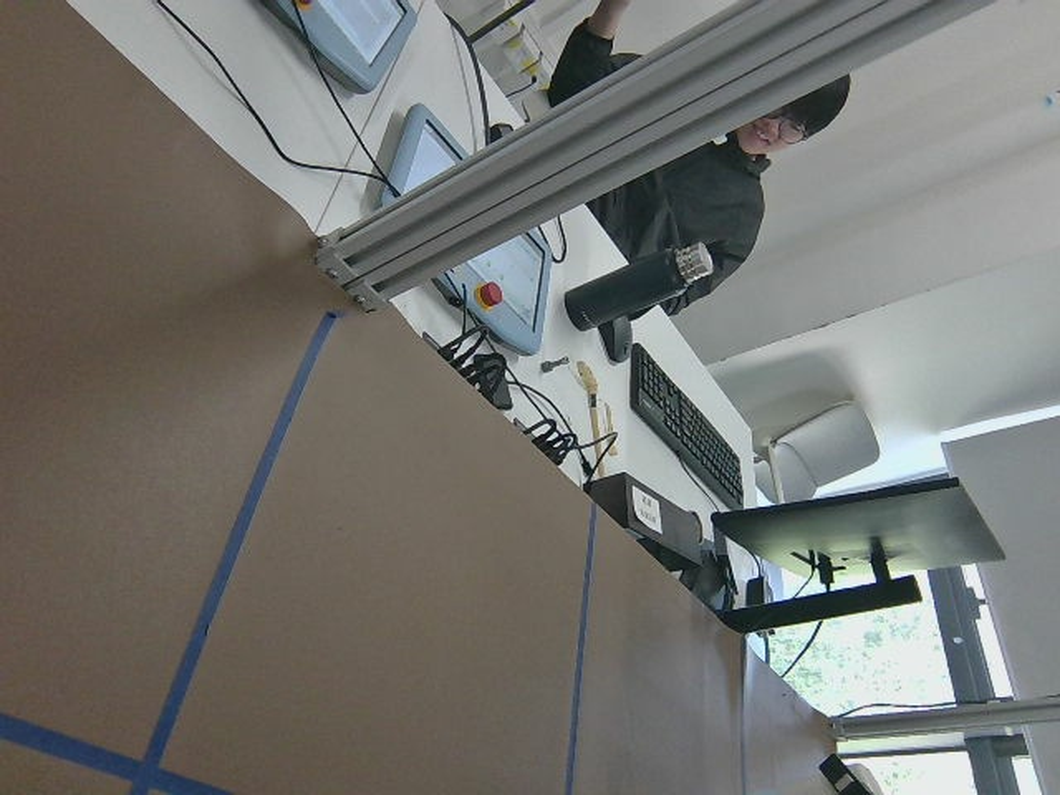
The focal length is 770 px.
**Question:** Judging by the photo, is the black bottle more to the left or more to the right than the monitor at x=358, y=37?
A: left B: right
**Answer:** B

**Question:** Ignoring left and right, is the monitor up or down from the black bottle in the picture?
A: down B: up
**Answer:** B

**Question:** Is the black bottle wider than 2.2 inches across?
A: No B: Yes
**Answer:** B

